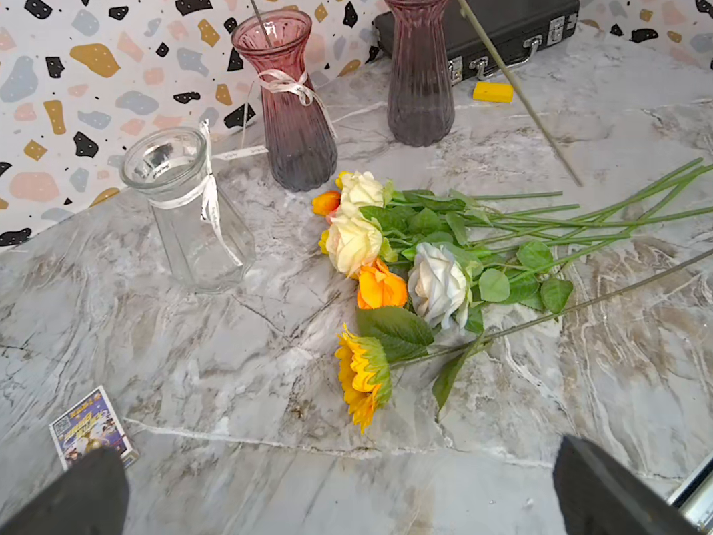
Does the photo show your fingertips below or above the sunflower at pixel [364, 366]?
below
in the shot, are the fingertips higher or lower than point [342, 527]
higher
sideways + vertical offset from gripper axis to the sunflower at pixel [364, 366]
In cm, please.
2.1 to the right, 21.0 down
